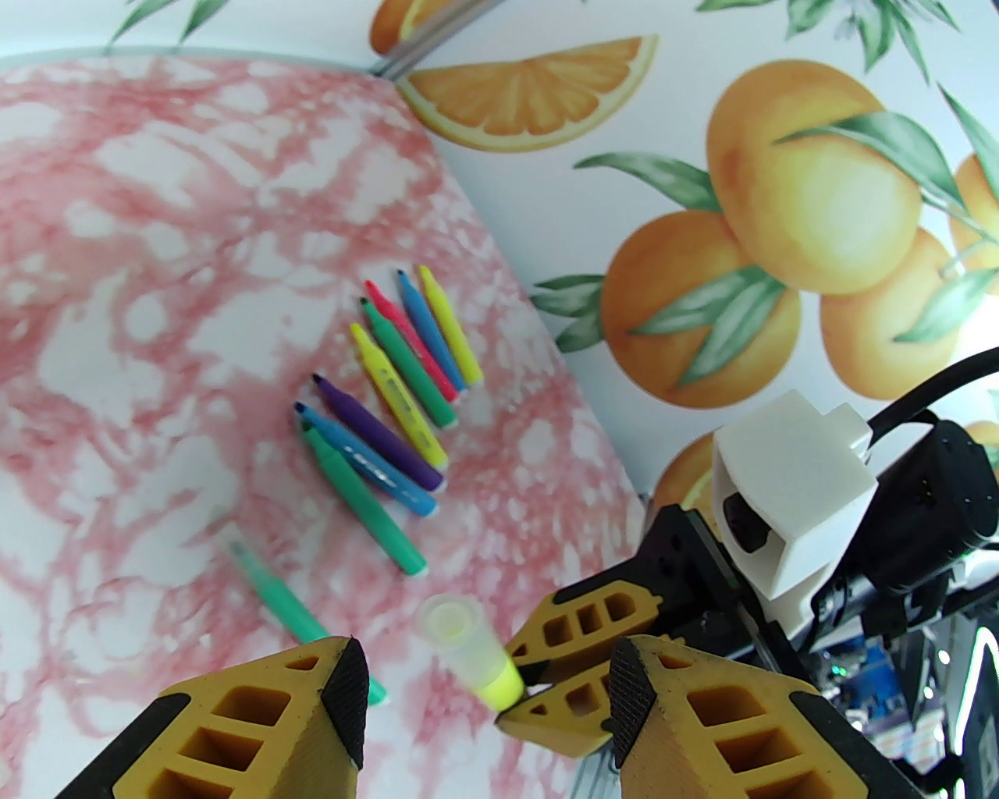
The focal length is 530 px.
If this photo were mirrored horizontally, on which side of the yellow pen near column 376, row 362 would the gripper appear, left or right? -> left
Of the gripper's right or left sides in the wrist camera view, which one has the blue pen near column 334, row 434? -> left
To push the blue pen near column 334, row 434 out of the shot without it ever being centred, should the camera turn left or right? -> right
